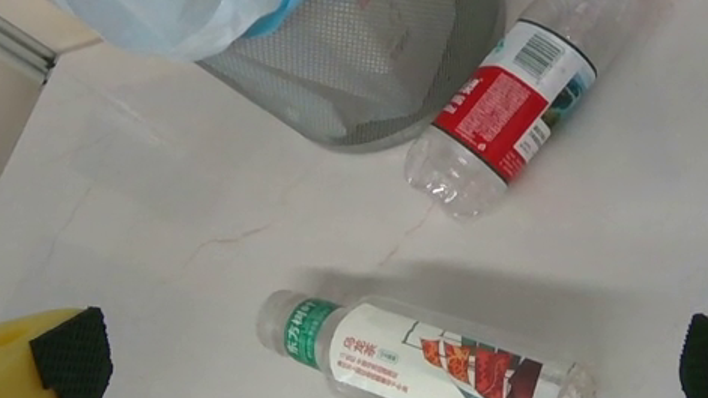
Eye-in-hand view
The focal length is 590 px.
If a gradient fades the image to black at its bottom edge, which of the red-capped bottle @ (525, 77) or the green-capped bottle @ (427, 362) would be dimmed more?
the green-capped bottle
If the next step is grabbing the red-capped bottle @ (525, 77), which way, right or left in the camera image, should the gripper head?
right
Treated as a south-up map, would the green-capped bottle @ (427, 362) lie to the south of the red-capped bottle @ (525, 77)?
no
